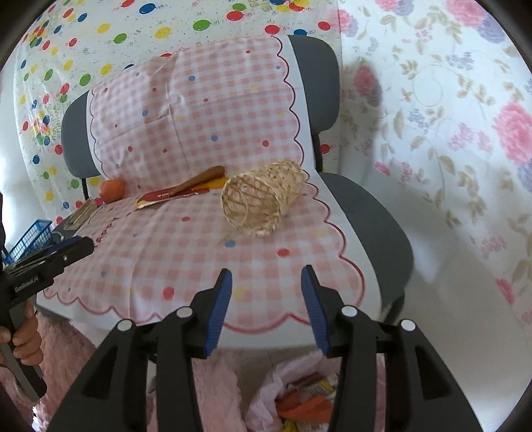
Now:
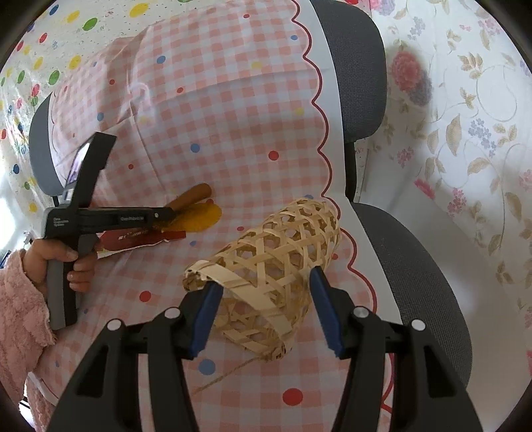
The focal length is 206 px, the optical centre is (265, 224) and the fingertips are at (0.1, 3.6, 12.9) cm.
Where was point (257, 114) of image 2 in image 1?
[255, 117]
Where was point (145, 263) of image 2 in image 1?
[182, 205]
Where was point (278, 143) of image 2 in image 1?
[268, 135]
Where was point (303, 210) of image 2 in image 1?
[281, 165]
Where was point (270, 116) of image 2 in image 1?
[263, 118]
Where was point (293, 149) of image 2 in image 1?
[278, 139]
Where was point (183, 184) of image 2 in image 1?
[203, 163]
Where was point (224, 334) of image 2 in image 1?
[241, 229]
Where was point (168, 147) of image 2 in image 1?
[195, 136]
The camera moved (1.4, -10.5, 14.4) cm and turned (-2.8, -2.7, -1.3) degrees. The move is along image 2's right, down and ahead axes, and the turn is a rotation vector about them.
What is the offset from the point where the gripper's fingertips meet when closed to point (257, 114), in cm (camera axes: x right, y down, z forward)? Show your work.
Same point in image 1: (255, 117)
Lens distortion: noticeable, but triangulation still works here
Corrected for the turn = (255, 117) rotated by (2.8, 2.7, 1.3) degrees = (267, 104)
Parallax in x = 267 - 257 = 10 px
Pixels from centre = 267 - 265 = 2 px
Depth = (focal length * move right - pixels from centre * move ahead) / parallax = (206 * 1.4 - 2 * 14.4) / 10 = (288.4 - 28.8) / 10 = 259.6 / 10 = 26.0 cm
Right of the camera ~ -1.2 cm
Down from the camera ~ -15.5 cm
From the fingertips = (right, down, depth) - fingertips = (-1.2, -15.5, 26.0) - (0.1, 3.6, 12.9) = (-1.3, -19.1, 13.1) cm
Between the fingers? no
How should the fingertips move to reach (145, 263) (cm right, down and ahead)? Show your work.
Same point in image 1: (182, 205)
Lens distortion: too large to triangulate
Depth by eye ~ 22.0 cm
Right of the camera ~ -14.9 cm
Down from the camera ~ 4.8 cm
From the fingertips = (right, down, depth) - fingertips = (-14.9, 4.8, 22.0) - (0.1, 3.6, 12.9) = (-15.0, 1.2, 9.1) cm
Between the fingers? no
